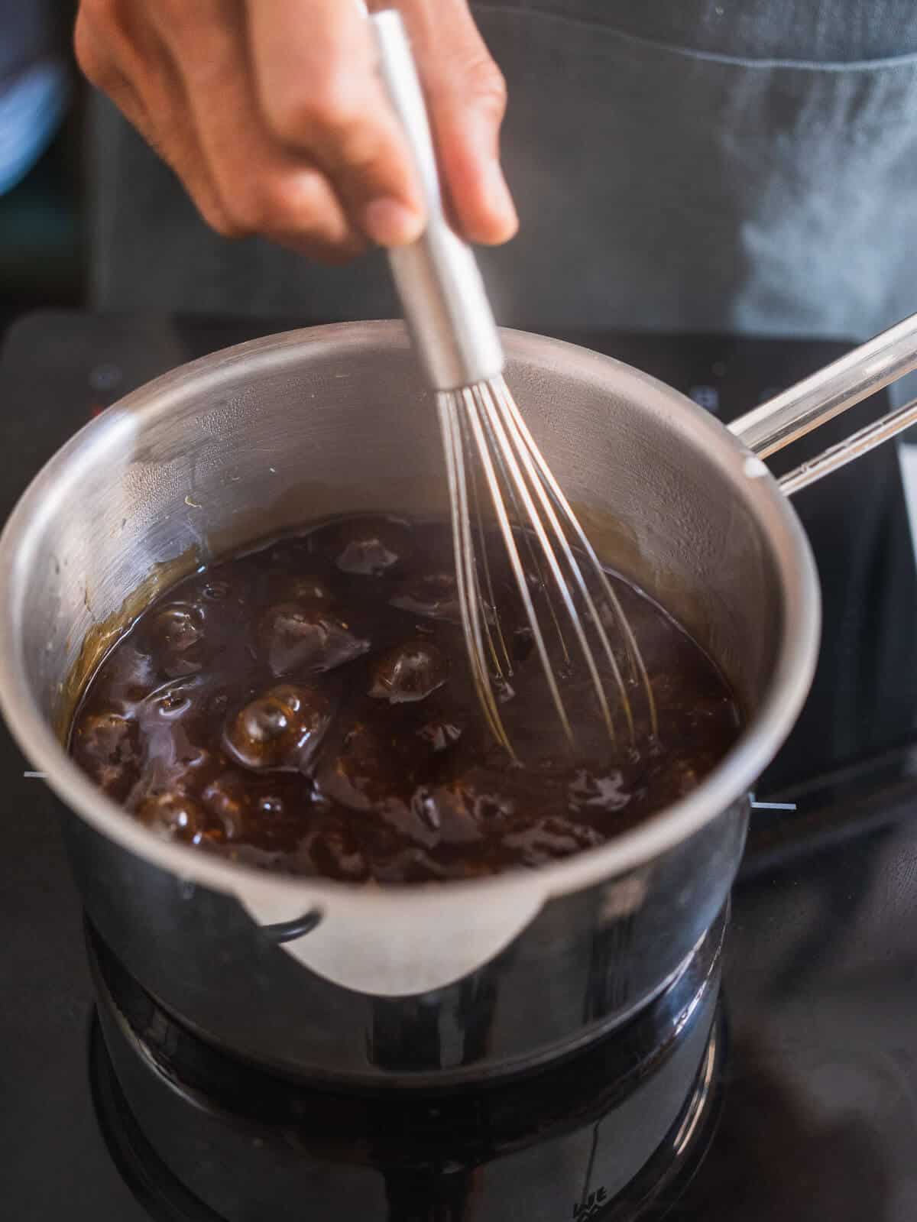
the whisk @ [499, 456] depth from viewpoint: 18.9 inches
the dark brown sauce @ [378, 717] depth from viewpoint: 18.5 inches
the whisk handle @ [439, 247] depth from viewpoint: 16.0 inches
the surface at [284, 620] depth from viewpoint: 19.1 inches
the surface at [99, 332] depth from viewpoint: 24.8 inches
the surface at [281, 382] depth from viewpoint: 19.0 inches
